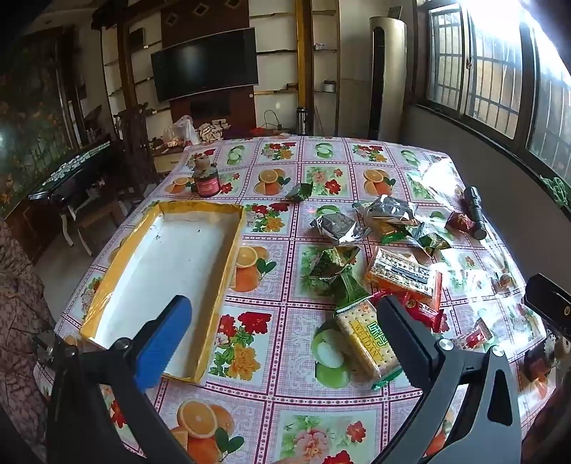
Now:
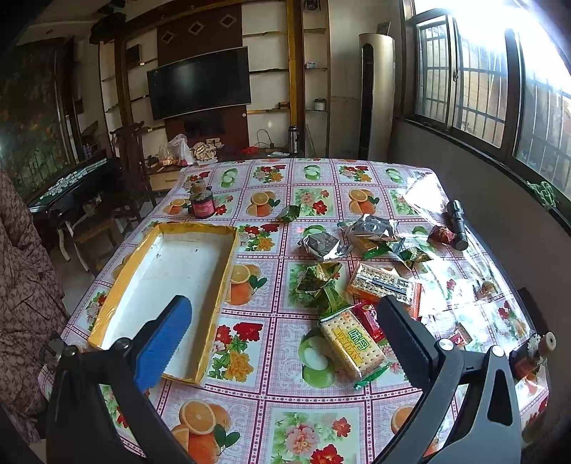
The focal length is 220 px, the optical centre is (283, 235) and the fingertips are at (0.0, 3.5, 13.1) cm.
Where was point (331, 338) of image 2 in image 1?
[349, 331]
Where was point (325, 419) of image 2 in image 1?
[339, 423]
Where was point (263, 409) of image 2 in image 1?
[270, 412]
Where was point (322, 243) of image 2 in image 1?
[337, 224]
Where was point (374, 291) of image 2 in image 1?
[394, 279]
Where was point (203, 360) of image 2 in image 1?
[203, 356]
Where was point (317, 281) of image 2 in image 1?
[333, 266]
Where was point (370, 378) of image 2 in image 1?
[389, 378]
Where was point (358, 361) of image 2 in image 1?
[378, 358]
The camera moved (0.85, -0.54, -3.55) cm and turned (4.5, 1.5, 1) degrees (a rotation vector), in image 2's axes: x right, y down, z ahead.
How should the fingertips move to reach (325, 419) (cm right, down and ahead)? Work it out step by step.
In image 1: (339, 423)
Lens distortion: too large to triangulate
Estimated depth ≈ 17.4 cm
Right of the camera ≈ 4.6 cm
Down from the camera ≈ 20.0 cm
From the fingertips = (right, down, depth) − fingertips = (4.6, 20.0, 17.4) − (0.0, 3.5, 13.1) = (4.6, 16.5, 4.3) cm
Would closing now pinch that exact spot? no
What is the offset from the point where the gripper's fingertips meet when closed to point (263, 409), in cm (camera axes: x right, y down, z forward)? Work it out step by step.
In image 1: (270, 412)
Lens distortion: noticeable, but triangulation still works here
Without the rotation = (270, 412) rotated by (-4.5, -1.5, -1) degrees = (267, 443)
Parallax in y = 443 − 409 = 34 px
Pixels from centre = 443 − 235 = 208 px
Depth = (focal length × move down − pixels from centre × move ahead) / parallax = (220 × (-0.54) − 208 × (-3.55)) / 34 = (-118.8 − (-738.4)) / 34 = 619.6 / 34 = 18.2 cm
Right of the camera ≈ -2.2 cm
Down from the camera ≈ 18.8 cm
From the fingertips = (right, down, depth) − fingertips = (-2.2, 18.8, 18.2) − (0.0, 3.5, 13.1) = (-2.2, 15.3, 5.1) cm
Would closing now pinch that exact spot? no
